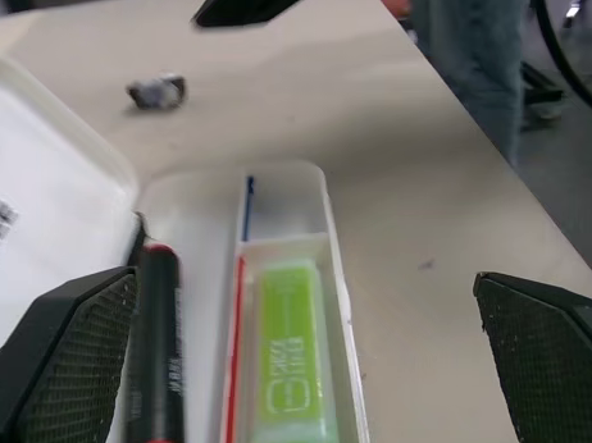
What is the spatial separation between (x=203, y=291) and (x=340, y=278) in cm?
5.6

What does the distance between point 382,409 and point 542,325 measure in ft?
0.277

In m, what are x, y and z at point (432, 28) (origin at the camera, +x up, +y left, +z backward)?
(0.391, -0.275, -1.057)

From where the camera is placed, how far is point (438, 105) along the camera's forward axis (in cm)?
31.3

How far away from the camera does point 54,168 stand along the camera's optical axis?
0.678ft

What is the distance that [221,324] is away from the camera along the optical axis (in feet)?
0.620

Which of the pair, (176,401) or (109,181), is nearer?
(176,401)

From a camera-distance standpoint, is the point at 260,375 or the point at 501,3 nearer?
the point at 260,375

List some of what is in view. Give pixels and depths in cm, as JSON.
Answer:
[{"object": "small grey scrap", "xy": [156, 91], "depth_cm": 34.4}, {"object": "red marker", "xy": [154, 434], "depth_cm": 14.3}]

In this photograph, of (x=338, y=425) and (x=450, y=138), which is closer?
(x=338, y=425)

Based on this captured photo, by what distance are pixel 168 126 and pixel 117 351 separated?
0.876ft

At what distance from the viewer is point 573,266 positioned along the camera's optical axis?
193 mm

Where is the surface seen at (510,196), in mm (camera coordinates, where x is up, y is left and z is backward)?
(11, -98, -234)

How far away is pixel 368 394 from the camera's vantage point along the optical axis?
156 millimetres

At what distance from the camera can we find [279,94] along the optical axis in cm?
35.3

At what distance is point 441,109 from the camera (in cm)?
31.0

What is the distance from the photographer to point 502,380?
9.2cm

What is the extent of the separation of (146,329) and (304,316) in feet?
0.187
